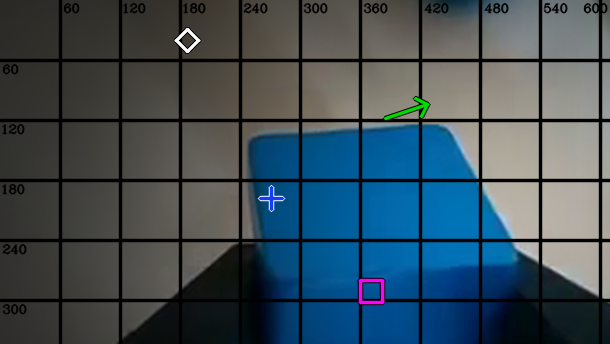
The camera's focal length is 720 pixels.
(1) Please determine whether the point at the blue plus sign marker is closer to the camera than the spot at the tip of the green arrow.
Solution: yes
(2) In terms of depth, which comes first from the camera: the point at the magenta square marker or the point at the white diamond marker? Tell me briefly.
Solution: Pretty sure it's the point at the magenta square marker.
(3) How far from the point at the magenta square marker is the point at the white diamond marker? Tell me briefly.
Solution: Around 20.5 centimetres, point to point.
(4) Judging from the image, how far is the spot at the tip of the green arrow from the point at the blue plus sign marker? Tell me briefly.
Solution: It's about 21.7 centimetres.
